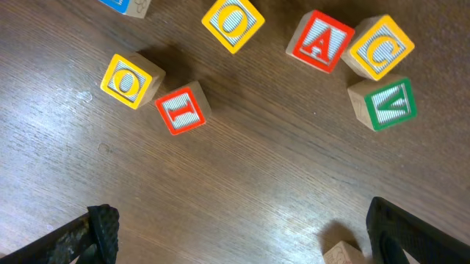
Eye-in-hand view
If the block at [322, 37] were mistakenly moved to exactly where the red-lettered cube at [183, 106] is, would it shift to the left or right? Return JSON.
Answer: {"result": "left"}
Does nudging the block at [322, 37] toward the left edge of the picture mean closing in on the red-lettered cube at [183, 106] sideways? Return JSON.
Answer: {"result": "yes"}
